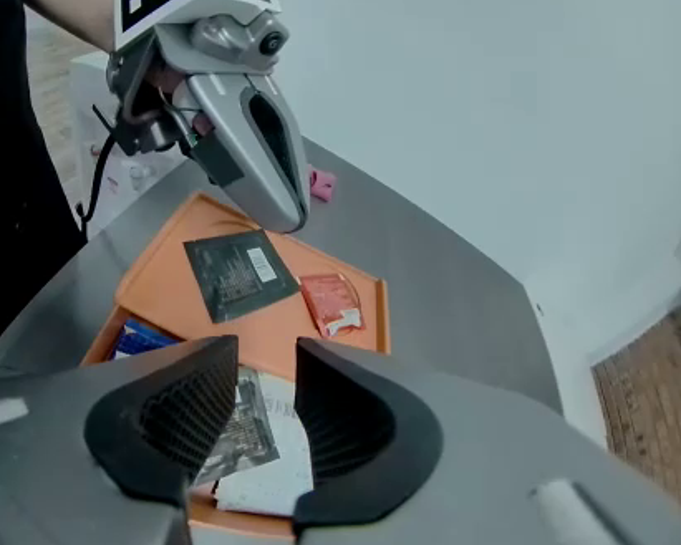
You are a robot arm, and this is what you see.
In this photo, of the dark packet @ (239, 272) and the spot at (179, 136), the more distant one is the dark packet @ (239, 272).
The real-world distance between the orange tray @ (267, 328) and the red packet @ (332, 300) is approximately 7.1 centimeters.
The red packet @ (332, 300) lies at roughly 24.9 centimeters from the camera.
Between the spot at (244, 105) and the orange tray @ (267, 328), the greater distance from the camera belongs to the orange tray @ (267, 328).
